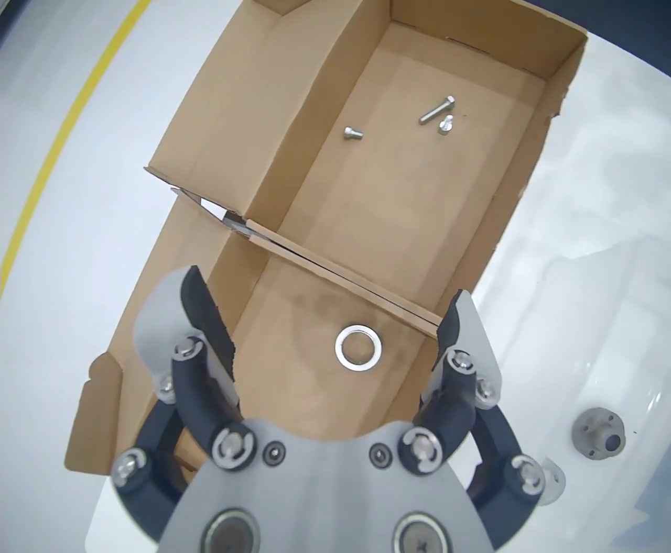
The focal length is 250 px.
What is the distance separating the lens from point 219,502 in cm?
4.9

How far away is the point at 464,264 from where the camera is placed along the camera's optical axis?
0.255 m

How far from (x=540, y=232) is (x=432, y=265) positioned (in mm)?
123

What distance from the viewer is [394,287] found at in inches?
11.03

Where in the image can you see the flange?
[597, 432]

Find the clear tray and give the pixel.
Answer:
(577,313)

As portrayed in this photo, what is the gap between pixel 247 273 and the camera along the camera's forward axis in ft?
0.926

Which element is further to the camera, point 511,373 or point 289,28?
point 289,28

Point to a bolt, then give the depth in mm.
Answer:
(436, 111), 274 mm

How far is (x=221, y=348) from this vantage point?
9.7cm

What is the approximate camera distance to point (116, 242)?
3.706 ft

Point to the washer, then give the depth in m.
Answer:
(358, 349), 0.279 m

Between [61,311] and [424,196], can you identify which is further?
[61,311]

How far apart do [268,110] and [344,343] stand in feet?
0.895

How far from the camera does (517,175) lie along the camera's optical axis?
23.1 cm

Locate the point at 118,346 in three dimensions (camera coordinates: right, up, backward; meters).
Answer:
(-0.360, -0.115, -0.417)

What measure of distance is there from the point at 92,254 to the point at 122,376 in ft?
3.782

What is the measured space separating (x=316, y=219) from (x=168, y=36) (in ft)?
5.339

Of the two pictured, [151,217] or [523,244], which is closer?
[523,244]

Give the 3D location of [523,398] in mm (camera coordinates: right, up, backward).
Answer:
(211, -127, -256)

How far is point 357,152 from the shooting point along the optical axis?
0.293 meters
